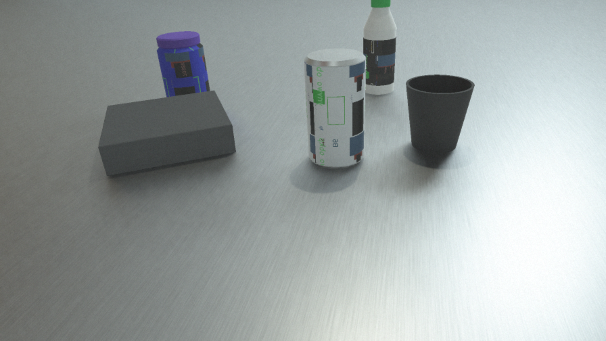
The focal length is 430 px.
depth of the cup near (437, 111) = 477 millimeters
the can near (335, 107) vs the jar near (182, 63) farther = the jar
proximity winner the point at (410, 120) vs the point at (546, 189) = the point at (546, 189)
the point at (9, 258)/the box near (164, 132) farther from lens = the box near (164, 132)
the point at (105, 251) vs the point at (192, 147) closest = the point at (105, 251)
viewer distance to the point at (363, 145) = 493 millimeters
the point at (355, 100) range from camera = 453 millimeters
